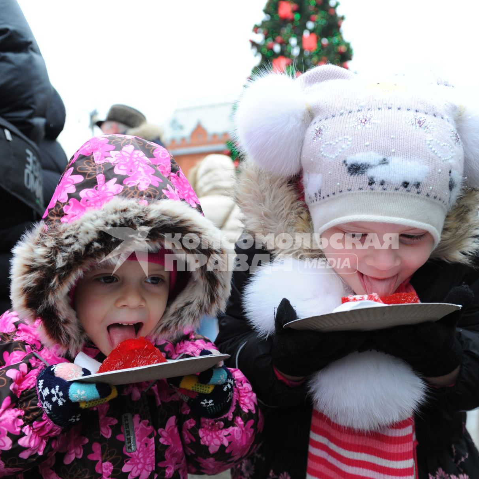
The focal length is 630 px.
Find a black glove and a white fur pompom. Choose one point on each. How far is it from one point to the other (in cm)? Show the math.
Black glove: at (425, 339), depth ≈ 68.1 cm
White fur pompom: at (367, 391), depth ≈ 71.8 cm
Difference in the image plane ≈ 8.4 cm
Depth difference = 71.8 − 68.1 = 3.7 cm
Distance = √(difference in the image plane² + depth difference²) = √(8.4² + 3.7²) = 9.2 cm
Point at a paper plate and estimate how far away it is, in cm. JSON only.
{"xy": [375, 317], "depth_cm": 63.0}
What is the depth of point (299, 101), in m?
0.782
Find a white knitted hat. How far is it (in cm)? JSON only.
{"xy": [382, 143], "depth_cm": 71.9}
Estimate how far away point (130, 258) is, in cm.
76.5
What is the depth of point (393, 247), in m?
0.734
